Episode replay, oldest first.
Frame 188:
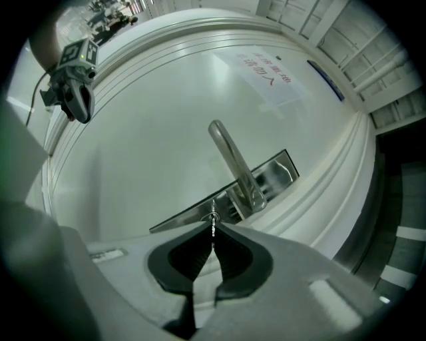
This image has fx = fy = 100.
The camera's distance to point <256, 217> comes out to 16.4 cm.
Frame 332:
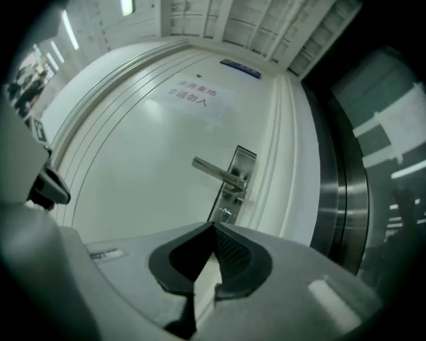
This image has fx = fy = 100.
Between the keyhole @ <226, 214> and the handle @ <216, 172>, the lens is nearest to the handle.
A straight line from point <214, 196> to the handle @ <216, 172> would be 8.3 cm long.
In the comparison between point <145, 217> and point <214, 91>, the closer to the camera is point <145, 217>.
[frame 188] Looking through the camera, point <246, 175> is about 11.8 cm away.
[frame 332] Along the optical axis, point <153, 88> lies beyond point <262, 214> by 10.9 cm.
